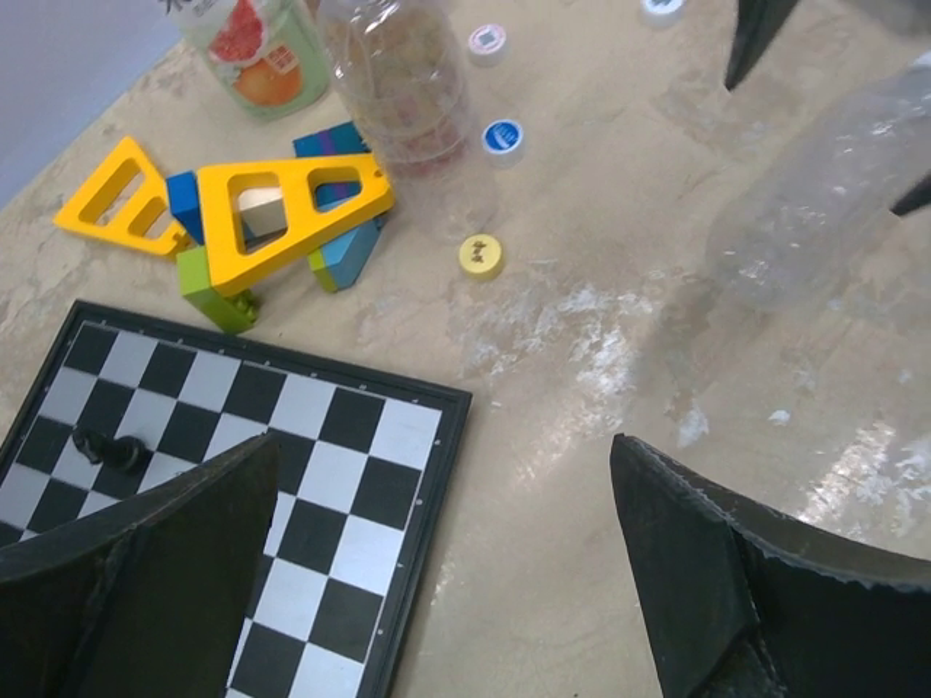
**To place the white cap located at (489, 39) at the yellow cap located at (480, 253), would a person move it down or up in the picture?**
down

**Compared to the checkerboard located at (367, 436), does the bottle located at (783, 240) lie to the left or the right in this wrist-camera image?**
right

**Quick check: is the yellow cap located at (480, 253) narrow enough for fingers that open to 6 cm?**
yes

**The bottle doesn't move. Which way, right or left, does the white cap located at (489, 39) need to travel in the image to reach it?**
right

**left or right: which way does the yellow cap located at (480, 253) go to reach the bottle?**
right

